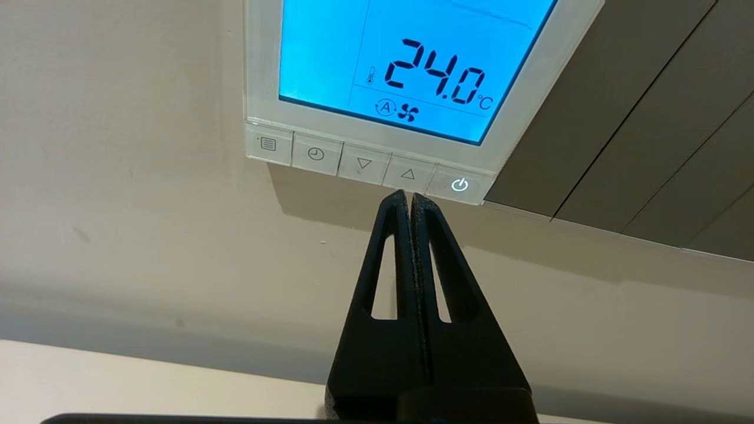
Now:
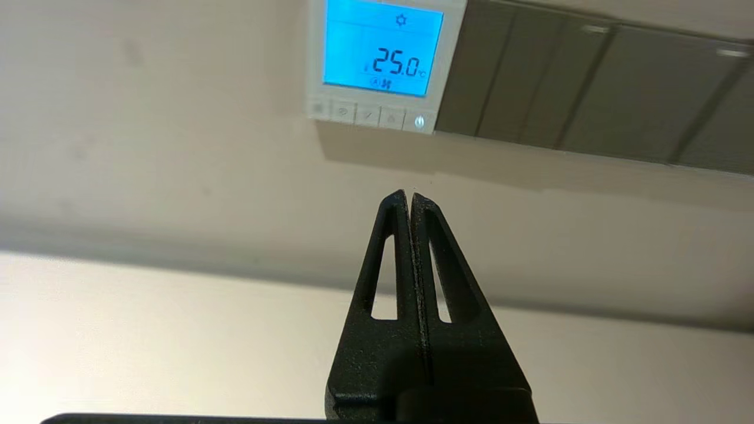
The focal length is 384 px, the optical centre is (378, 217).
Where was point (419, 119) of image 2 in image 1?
[461, 180]
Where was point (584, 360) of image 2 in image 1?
out of view
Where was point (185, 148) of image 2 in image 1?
[34, 174]
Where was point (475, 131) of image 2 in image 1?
[555, 209]
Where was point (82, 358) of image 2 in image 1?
out of view
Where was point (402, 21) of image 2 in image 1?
out of view
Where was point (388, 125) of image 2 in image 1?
[401, 185]
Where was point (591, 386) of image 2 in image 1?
out of view
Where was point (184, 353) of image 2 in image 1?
out of view
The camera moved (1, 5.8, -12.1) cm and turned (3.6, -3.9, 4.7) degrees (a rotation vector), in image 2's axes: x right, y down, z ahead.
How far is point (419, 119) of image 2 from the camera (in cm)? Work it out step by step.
In image 1: (461, 180)
Lens distortion: small
Corrected for the turn = (461, 180) rotated by (-3.6, 3.9, -4.7) degrees = (486, 196)
Shift in y = 196 - 119 = 77 px
Pixels from centre = 196 - 217 = -21 px
Depth = (focal length * move down - pixels from centre * move ahead) / shift = (384 * 5.8 - (-21) * (-12.1)) / 77 = (2227.2 - 254.1) / 77 = 1973.1 / 77 = 25.6 cm
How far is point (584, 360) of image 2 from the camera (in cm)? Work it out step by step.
In image 1: out of view, so can't triangulate
Depth by eye ~ 34.8 cm
